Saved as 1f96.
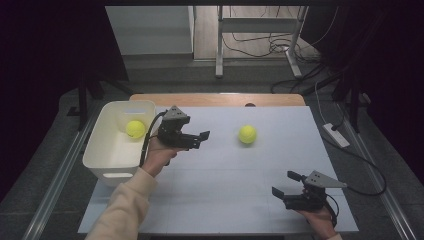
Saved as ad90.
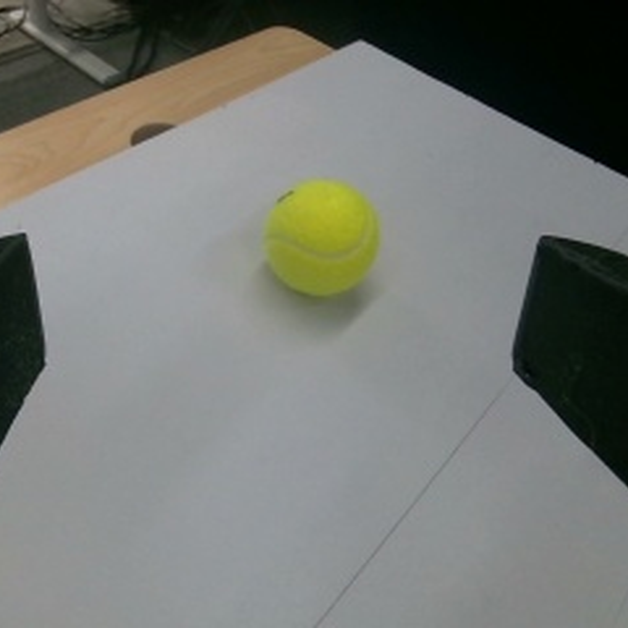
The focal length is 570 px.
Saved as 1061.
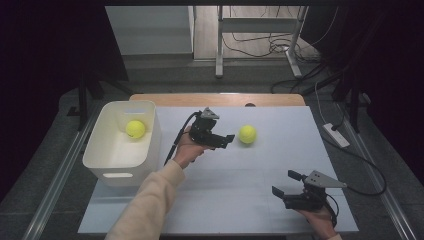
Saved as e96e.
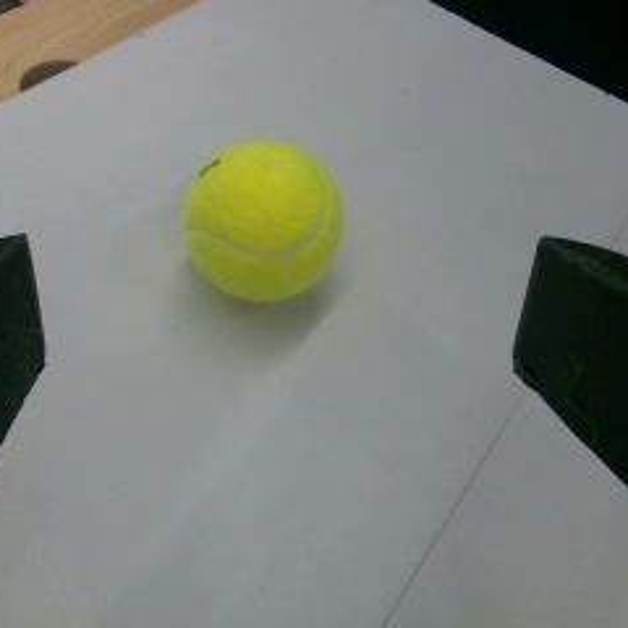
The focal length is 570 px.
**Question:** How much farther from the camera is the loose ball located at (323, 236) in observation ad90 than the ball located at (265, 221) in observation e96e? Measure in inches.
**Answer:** 3.6 inches

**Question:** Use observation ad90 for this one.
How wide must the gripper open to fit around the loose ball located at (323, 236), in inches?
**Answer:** 2.4 inches

